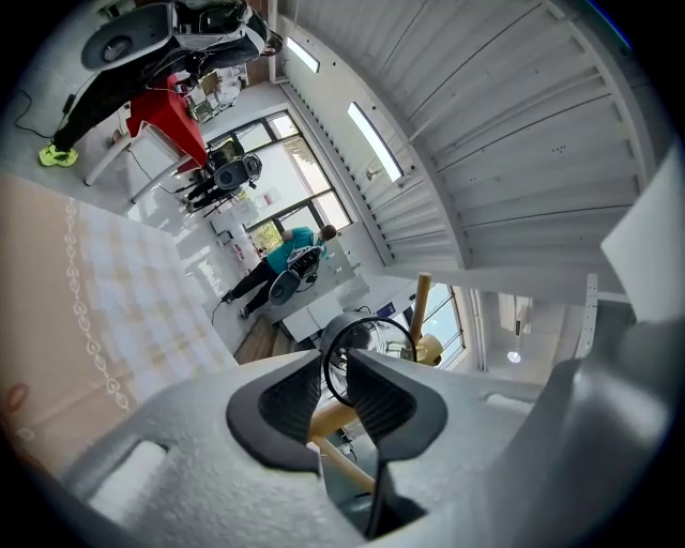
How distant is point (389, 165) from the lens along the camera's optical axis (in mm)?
1781

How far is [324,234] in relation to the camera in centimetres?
218.5

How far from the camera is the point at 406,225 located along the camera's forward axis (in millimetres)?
2720

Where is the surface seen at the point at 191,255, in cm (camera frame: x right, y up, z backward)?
(-180.1, 20.2, -155.3)

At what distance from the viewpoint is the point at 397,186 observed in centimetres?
239.4

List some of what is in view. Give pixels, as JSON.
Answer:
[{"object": "pale cup", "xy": [346, 322]}, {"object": "wooden peg", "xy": [329, 419]}]

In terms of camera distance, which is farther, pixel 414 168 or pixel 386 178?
pixel 386 178

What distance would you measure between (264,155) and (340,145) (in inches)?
73.38

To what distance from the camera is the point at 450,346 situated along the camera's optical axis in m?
4.665

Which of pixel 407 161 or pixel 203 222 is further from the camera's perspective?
pixel 203 222

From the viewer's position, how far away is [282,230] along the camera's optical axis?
11.466ft

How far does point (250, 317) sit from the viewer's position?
2.283 m

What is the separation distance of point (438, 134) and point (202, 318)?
241.7 cm

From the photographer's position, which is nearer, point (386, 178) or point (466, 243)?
point (466, 243)

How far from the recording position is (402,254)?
3.273 metres

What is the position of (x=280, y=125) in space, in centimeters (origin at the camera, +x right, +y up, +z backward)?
(-154.7, 385.2, -326.2)

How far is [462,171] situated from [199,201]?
3515 mm

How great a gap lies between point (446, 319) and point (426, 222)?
388.5cm
